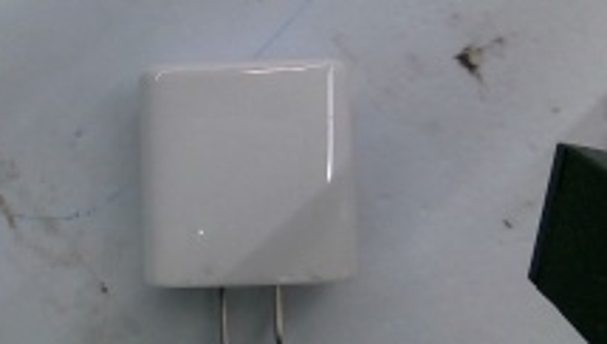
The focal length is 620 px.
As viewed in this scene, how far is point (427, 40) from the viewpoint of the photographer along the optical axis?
165 mm

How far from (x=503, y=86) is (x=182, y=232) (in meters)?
0.093

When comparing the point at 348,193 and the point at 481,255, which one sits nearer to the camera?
the point at 348,193

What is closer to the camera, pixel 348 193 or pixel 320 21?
pixel 348 193

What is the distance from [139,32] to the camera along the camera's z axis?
0.155 meters

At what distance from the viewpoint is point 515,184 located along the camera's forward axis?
167mm

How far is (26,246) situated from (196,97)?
0.204 feet

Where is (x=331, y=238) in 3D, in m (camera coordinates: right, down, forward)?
(0.005, 0.014, 0.133)

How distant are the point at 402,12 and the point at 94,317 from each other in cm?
11.2

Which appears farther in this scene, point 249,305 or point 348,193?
point 249,305

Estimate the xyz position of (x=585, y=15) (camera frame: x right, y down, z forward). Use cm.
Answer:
(7.2, -4.1, 17.1)

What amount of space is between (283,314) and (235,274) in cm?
3.3

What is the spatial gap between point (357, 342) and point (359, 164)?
4.5 centimetres

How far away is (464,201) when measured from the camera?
0.166 metres

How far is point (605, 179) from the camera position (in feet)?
0.310

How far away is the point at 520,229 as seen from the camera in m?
0.167

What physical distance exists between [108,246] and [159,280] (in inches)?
1.20

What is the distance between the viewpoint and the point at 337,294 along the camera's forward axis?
16.1 cm

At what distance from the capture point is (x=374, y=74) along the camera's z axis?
0.536ft

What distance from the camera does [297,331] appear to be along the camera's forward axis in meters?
0.159

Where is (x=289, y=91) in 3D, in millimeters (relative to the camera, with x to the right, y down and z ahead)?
(-3, -17, 134)
